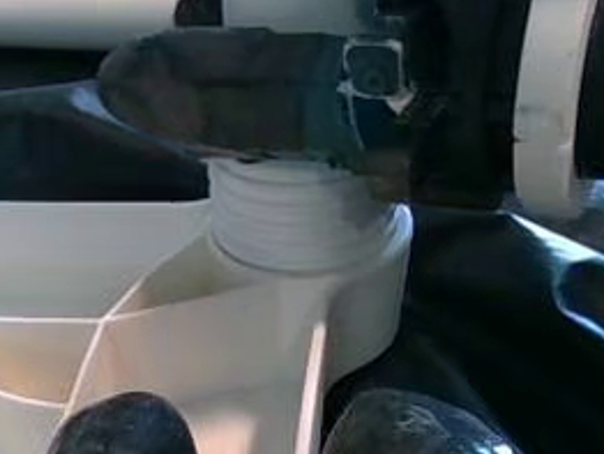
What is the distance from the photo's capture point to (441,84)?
18.9 cm

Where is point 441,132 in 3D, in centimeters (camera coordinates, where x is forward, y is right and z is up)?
(19.1, 2.7, 1.8)

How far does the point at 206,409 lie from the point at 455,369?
6.7 centimetres

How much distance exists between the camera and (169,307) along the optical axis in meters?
0.220

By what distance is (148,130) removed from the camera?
218 mm

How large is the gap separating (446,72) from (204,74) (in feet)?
0.166

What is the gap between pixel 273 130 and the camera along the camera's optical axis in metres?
0.200

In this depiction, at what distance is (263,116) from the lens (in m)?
0.199

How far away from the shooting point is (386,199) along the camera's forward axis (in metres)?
0.213

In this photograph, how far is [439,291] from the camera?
0.892 ft

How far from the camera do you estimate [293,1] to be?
0.681ft

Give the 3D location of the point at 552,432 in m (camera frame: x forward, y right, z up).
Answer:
(0.228, 0.059, -0.049)

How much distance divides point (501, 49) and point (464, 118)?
1.4cm

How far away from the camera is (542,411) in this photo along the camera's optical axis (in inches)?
9.23

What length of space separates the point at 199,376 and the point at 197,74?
7.1cm

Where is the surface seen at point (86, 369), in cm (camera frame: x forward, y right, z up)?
(19.9, -4.7, -3.1)
